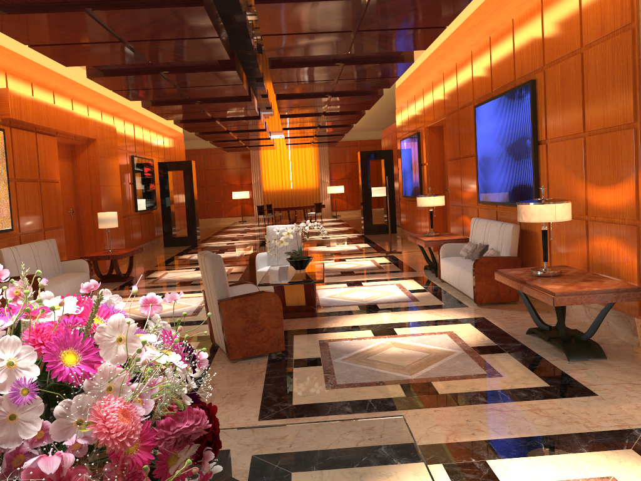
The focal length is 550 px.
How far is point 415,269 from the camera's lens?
376 inches

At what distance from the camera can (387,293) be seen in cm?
762

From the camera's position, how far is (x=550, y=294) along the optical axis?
4.31 metres

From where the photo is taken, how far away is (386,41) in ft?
22.8

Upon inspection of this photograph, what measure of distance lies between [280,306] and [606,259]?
2989 mm

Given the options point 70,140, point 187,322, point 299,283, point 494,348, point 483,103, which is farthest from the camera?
point 70,140

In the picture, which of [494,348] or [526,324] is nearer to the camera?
[494,348]

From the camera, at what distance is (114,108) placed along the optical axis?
43.0 feet

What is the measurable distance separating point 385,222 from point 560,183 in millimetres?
10972

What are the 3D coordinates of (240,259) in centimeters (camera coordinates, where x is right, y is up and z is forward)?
(-179, -92, 1235)

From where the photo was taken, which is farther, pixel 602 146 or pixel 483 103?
pixel 483 103

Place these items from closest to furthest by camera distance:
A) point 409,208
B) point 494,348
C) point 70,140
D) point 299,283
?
1. point 494,348
2. point 299,283
3. point 70,140
4. point 409,208

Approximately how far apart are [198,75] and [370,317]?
14.9 feet

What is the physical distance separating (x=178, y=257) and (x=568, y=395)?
36.3 feet

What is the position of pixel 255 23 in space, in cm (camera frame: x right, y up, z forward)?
(-103, 310, 884)

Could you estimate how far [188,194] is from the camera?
16237 millimetres

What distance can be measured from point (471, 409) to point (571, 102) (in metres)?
3.39

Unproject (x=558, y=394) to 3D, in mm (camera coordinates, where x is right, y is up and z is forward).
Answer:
(1633, -1206, 3804)

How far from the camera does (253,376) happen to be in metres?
4.53

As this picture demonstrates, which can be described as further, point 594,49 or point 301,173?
point 301,173

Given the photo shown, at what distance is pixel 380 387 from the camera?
4109mm

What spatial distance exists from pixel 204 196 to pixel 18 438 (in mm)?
27509

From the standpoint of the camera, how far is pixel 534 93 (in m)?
6.27
